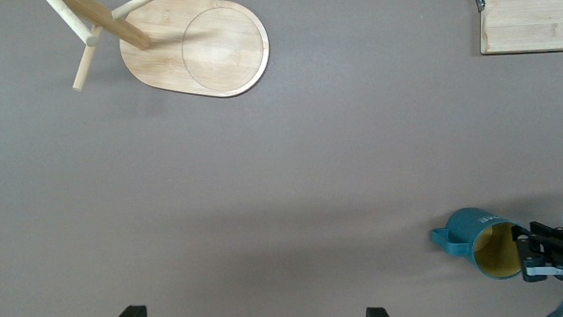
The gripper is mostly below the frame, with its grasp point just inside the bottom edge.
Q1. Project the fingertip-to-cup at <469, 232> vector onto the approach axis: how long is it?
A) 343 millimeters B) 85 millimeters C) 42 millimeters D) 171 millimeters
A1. A)

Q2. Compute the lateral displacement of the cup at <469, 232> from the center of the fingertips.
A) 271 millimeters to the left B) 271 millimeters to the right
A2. B)

